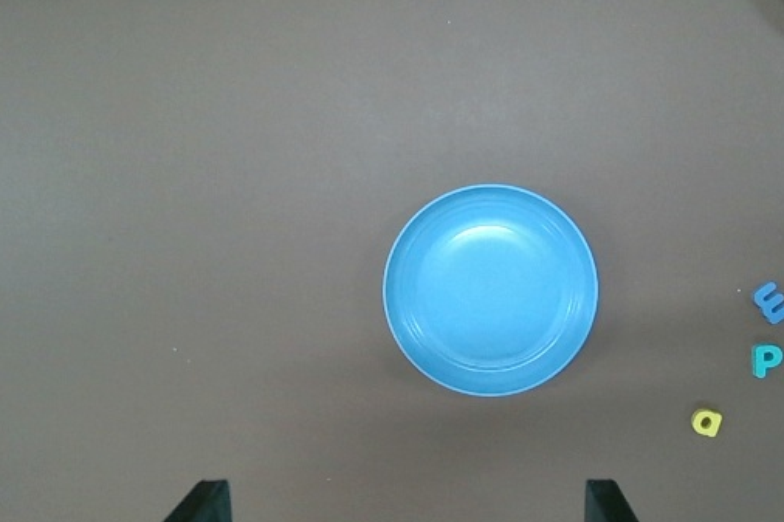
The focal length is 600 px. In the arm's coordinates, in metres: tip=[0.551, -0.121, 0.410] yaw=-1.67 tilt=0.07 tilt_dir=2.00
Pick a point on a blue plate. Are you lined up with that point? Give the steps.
Blue plate: at (490, 271)
Going straight down, the gripper lands at: (463, 279)
Error right in the image ≈ 0.025 m
Error up in the image ≈ 0.008 m
Image right, in the arm's axes = (cos(yaw), sin(yaw)) = (cos(-1.67), sin(-1.67)) = (-0.099, -0.995)
Image up, in the arm's axes = (-sin(yaw), cos(yaw)) = (0.995, -0.099)
Move = error right × image right + error up × image up = 0.025 × (-0.099, -0.995) + 0.008 × (0.995, -0.099) = (0.005, -0.026) m
Target = tip + move = (0.551, -0.121) + (0.005, -0.026) = (0.556, -0.147) m
Length of the move = √(0.005² + (-0.026)²) = 0.026 m
Lined up (within 0.02 m)? 0.026 ≥ 0.02, so no
